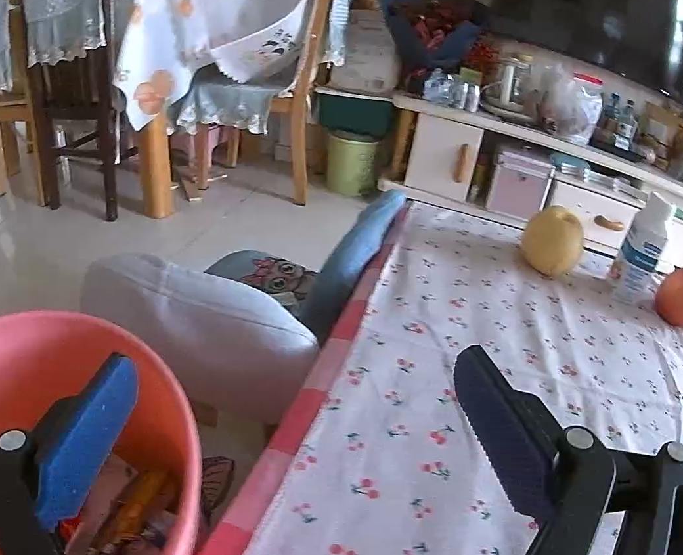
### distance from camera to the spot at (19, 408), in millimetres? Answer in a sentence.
The distance between the lens and the spot at (19, 408) is 215 millimetres.

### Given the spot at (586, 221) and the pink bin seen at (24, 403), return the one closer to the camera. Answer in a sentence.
In this photo, of the spot at (586, 221) and the pink bin seen at (24, 403), the one closer to the camera is the pink bin seen at (24, 403).

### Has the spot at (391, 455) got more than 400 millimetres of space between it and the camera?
No

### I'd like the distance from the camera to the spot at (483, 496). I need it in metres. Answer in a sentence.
The spot at (483, 496) has a depth from the camera of 0.215 metres.

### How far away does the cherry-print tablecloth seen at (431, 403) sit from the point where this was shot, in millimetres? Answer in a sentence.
The cherry-print tablecloth seen at (431, 403) sits 275 millimetres from the camera.

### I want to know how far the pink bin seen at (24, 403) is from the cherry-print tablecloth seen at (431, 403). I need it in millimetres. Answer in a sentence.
The Euclidean distance from the pink bin seen at (24, 403) to the cherry-print tablecloth seen at (431, 403) measures 299 millimetres.

